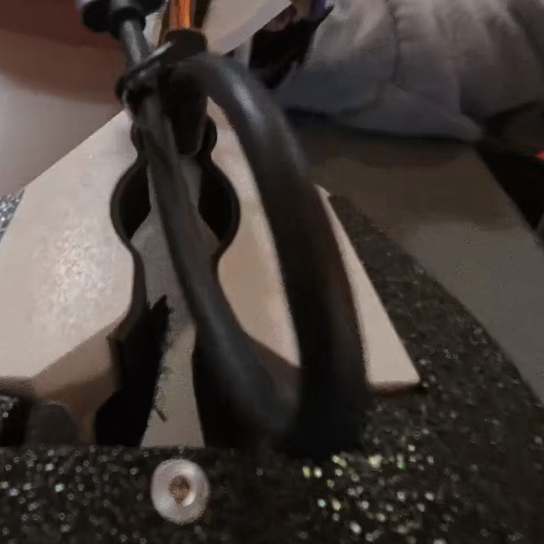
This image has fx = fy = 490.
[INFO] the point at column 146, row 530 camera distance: 5 centimeters
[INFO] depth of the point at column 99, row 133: 10 centimeters
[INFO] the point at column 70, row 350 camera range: 7 centimeters
